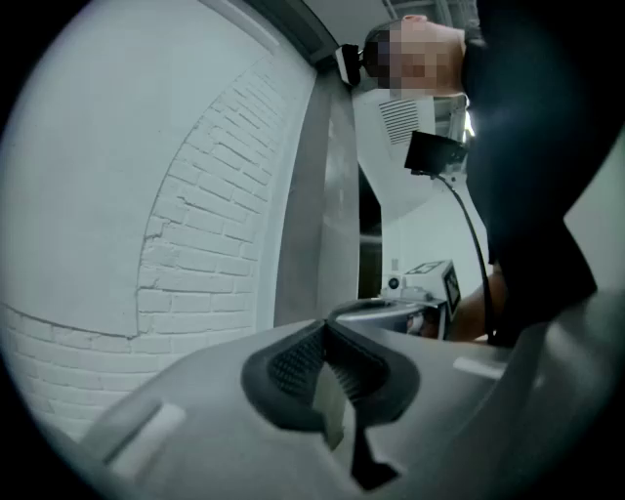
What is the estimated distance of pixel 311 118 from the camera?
65.8 centimetres

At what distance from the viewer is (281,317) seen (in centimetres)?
54.0

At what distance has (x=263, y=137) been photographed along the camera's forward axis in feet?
1.720

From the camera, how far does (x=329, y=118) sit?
56.8 centimetres

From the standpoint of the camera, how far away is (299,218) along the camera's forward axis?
56.8 cm

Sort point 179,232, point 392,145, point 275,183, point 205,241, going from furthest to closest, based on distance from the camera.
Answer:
point 392,145, point 275,183, point 205,241, point 179,232

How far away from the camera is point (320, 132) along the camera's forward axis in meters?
0.585

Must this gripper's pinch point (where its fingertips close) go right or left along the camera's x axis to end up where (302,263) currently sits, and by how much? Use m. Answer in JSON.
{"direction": "left", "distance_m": 0.053}

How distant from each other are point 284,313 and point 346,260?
1.127 ft

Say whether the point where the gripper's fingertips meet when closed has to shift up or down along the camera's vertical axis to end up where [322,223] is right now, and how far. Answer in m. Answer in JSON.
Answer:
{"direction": "up", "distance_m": 0.145}

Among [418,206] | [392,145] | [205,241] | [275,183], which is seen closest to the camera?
[205,241]

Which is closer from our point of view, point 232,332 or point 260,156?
point 232,332

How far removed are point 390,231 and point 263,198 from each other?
2528 mm

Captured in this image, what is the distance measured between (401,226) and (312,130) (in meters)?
2.376

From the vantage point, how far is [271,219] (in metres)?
0.582

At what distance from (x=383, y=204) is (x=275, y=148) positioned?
2372 mm

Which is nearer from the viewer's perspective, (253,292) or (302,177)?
(253,292)

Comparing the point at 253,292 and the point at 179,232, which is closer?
the point at 179,232

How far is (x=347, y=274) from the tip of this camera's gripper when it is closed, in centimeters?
56.7

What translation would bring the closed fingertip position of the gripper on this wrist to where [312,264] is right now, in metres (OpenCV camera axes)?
(-0.017, -0.004, 0.385)

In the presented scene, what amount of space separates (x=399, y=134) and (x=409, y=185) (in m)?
0.974

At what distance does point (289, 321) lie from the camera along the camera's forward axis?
1.684ft

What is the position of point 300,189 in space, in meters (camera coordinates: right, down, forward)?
(-0.061, -0.252, 0.593)

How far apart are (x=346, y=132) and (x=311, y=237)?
69.0 centimetres

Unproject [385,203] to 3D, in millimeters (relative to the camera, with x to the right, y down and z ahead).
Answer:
(1267, -832, 2443)

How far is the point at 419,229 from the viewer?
2.205m

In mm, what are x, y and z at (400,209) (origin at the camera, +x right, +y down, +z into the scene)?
(1578, -740, 2434)
